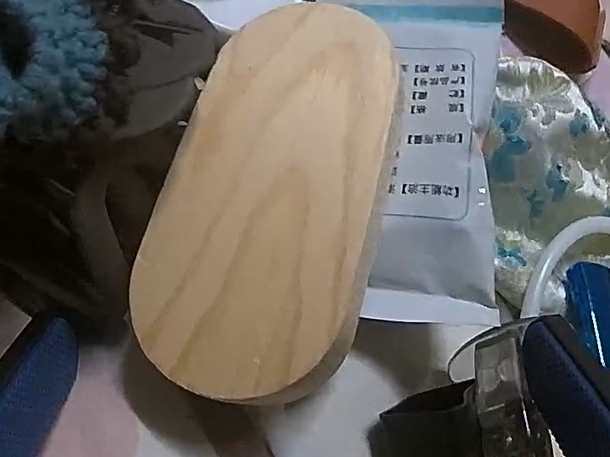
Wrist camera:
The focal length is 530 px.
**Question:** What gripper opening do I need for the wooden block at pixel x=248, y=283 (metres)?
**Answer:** 0.042 m

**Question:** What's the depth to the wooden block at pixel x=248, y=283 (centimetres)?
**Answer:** 9.3 cm

